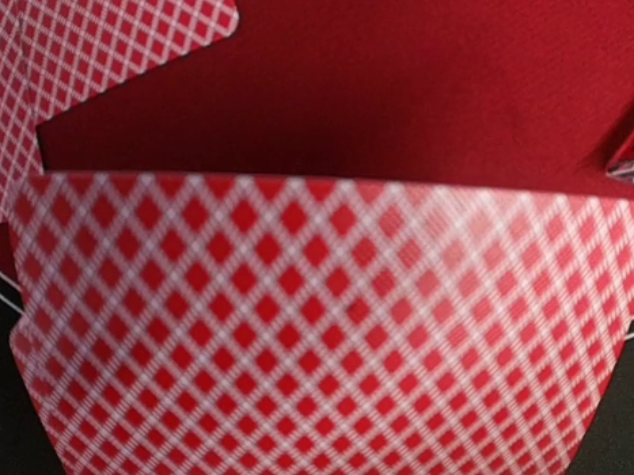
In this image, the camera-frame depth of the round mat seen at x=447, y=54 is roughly 69 millimeters.
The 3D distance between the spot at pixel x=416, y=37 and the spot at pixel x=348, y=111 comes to 17 millimeters.
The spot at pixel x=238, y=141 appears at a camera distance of 73 millimeters.
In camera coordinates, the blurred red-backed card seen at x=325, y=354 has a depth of 39 millimeters.
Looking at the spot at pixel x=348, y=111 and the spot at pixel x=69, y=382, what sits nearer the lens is the spot at pixel x=69, y=382.
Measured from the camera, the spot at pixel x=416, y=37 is 68 millimeters away.
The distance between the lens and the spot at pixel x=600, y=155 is 74 millimeters.
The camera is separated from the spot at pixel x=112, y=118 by 71 millimeters.
